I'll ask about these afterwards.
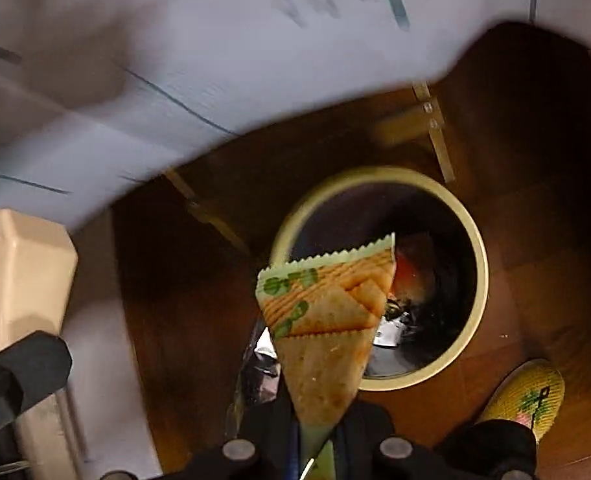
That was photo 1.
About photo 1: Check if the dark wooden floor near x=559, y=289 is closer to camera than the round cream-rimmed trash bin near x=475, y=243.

no

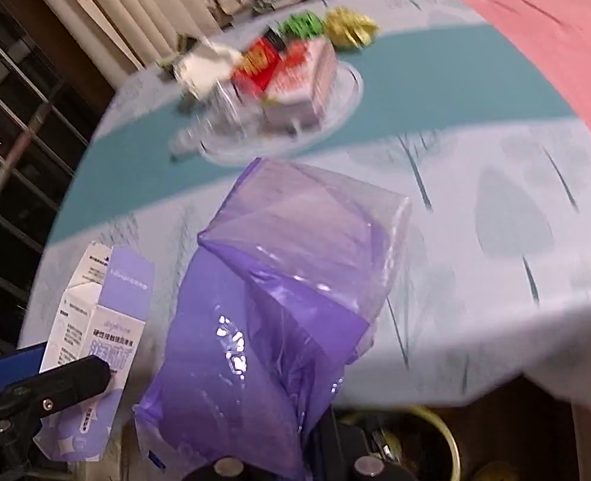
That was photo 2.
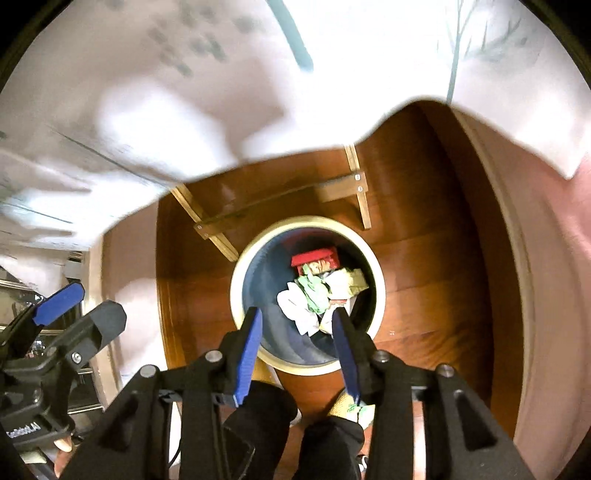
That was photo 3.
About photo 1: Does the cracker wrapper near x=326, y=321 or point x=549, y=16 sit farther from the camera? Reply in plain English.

Point x=549, y=16 is the farther one.

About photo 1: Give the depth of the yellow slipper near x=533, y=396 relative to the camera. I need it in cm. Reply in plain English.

Looks like 46.1 cm.

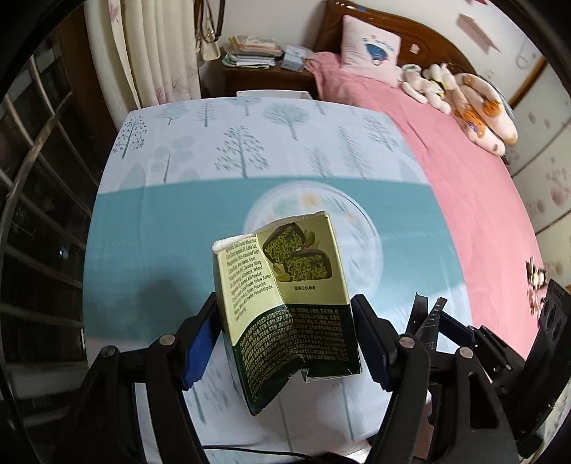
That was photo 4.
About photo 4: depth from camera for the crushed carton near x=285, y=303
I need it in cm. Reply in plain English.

That's 10.5 cm.

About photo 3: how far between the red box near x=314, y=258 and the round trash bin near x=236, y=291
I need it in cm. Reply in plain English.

About 16.2 cm, straight-line.

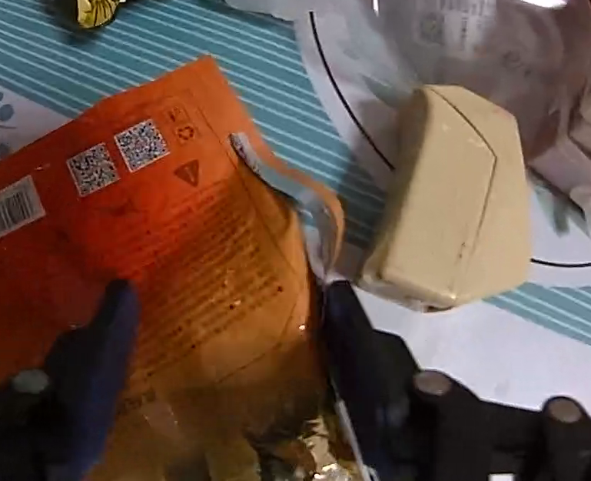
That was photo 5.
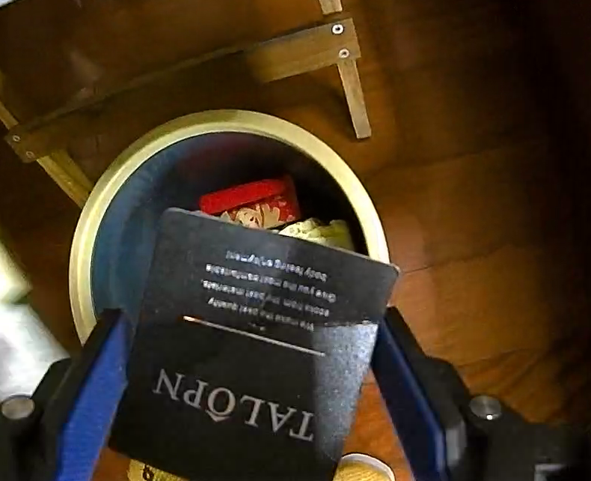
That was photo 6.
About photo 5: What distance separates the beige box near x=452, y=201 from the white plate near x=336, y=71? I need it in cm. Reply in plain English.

Roughly 6.2 cm.

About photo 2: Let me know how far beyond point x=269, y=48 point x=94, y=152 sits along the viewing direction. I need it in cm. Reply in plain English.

Depth difference is 9.8 cm.

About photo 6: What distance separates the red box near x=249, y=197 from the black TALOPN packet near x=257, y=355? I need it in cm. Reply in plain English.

Just about 30.1 cm.

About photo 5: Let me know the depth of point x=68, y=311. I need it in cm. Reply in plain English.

Somewhere near 10.6 cm.

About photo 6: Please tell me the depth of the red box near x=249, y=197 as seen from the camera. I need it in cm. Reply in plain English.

It's about 40.0 cm away.

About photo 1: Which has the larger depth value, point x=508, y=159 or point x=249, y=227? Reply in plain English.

Looks like point x=249, y=227.

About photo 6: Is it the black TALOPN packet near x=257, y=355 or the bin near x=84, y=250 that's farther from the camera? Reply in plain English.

The bin is deeper.

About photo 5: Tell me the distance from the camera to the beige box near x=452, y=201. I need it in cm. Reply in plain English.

Somewhere near 11.9 cm.

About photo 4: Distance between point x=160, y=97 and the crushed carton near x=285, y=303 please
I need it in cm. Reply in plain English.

Estimated: 70.3 cm.

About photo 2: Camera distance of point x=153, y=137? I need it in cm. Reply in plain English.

46.5 cm, roughly.

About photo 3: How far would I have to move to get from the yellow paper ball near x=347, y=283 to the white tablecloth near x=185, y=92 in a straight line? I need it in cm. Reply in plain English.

Best guess: 38.3 cm.

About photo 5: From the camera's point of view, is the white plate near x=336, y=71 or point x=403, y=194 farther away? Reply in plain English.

It would be the white plate near x=336, y=71.

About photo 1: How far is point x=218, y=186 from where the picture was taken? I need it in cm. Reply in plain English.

It's roughly 56.8 cm from the lens.

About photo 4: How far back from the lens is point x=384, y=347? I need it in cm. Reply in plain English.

Its depth is about 7.1 cm.

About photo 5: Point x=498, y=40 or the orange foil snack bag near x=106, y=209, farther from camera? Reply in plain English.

Point x=498, y=40 is the farther one.

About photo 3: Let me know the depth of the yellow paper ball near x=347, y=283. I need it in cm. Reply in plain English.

About 40.2 cm from the camera.

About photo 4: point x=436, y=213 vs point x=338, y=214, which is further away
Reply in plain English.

Farther: point x=436, y=213

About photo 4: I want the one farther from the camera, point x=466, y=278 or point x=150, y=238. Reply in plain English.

Point x=466, y=278 is further.

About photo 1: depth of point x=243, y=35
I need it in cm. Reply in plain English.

About 13.4 cm from the camera.

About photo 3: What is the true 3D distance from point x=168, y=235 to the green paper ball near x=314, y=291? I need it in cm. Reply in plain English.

Roughly 57.3 cm.

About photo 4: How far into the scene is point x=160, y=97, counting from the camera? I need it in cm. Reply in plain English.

I'd estimate 48.1 cm.

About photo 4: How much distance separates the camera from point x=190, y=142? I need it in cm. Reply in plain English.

Maybe 32.8 cm.

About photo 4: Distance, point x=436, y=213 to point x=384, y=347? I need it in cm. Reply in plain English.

Somewhere around 42.0 cm.

